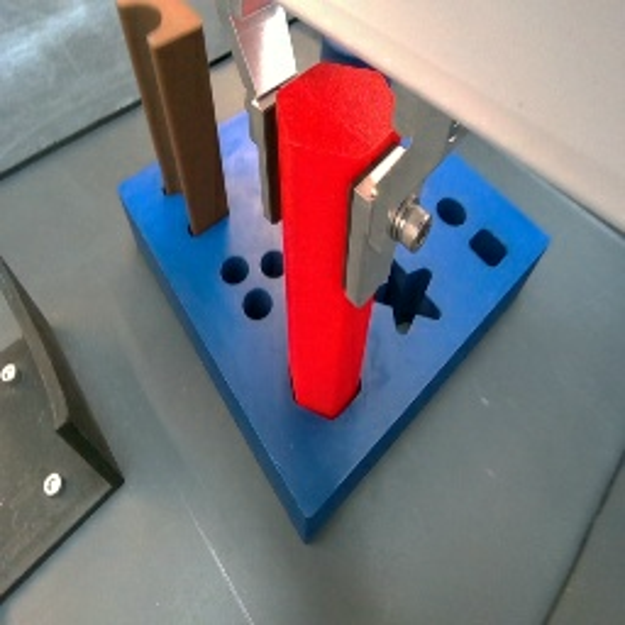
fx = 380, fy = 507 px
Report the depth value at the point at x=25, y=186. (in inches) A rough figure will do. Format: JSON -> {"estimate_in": 14}
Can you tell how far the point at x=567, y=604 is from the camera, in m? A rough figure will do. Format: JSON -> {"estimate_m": 0.21}
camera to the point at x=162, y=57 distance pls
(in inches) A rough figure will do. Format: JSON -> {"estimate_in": 8}
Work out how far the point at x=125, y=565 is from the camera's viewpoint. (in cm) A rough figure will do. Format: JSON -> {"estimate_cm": 22}
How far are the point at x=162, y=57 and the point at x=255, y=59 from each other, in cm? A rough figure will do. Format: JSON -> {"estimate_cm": 9}
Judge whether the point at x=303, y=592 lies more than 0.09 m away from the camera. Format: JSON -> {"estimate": true}
